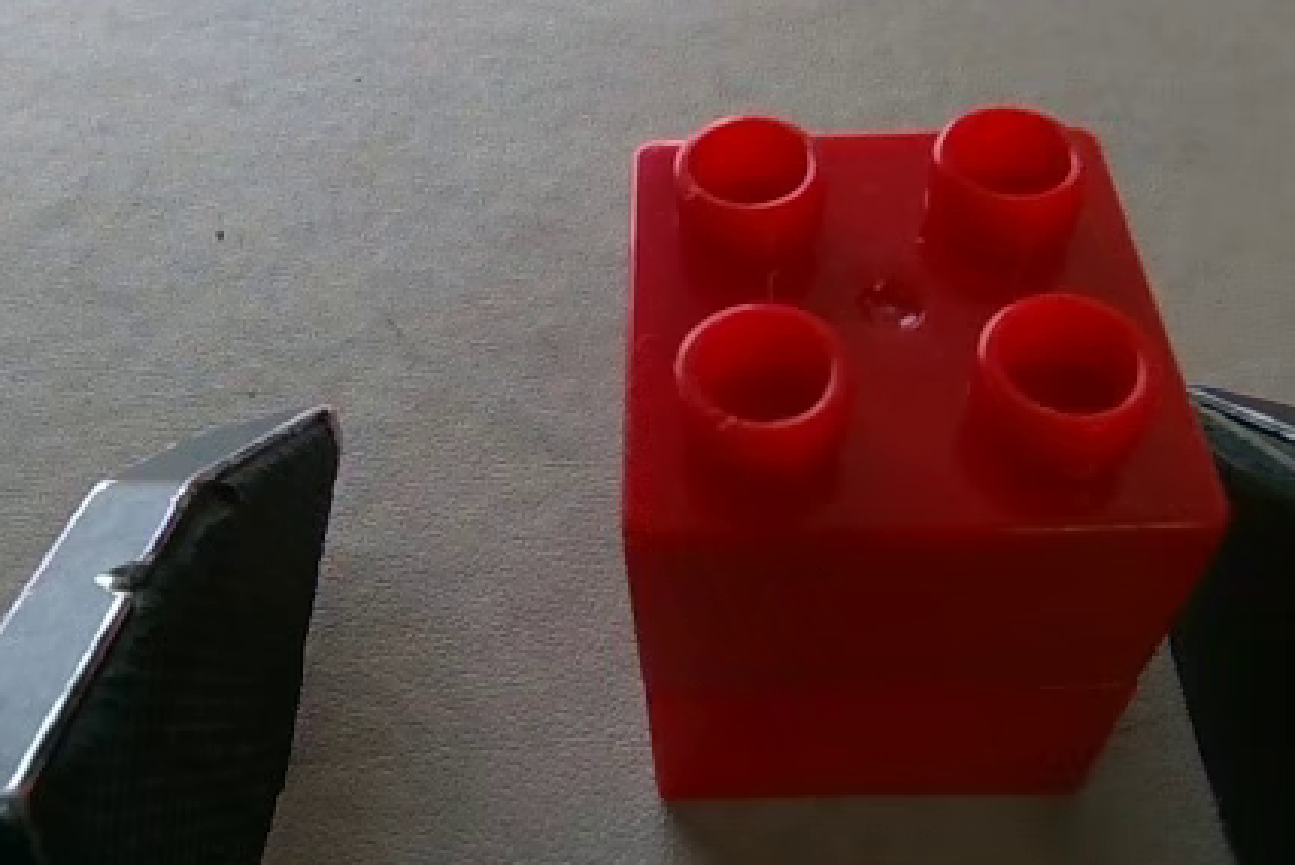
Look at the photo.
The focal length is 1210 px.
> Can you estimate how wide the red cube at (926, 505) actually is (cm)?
about 3.2 cm
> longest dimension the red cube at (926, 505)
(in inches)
about 1.8 in
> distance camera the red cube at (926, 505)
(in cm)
about 6.5 cm
